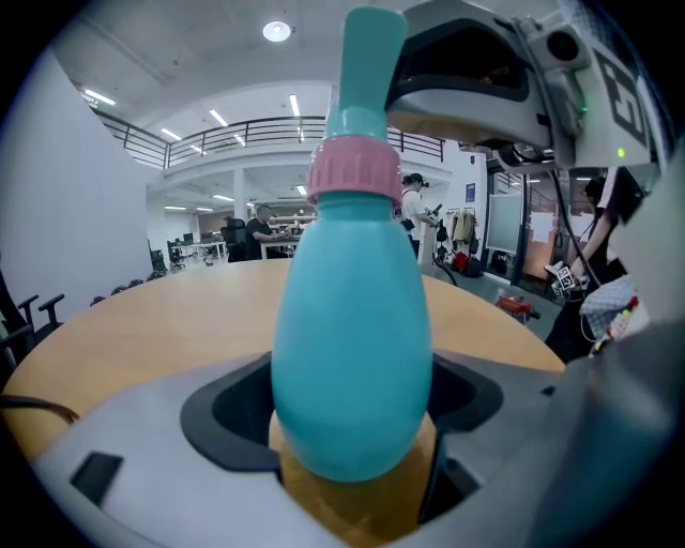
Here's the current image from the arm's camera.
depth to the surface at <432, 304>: 28 cm.
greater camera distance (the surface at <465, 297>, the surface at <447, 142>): The surface at <447, 142>.
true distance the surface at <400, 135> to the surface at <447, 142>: 130 cm.
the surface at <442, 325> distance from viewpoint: 21 cm.
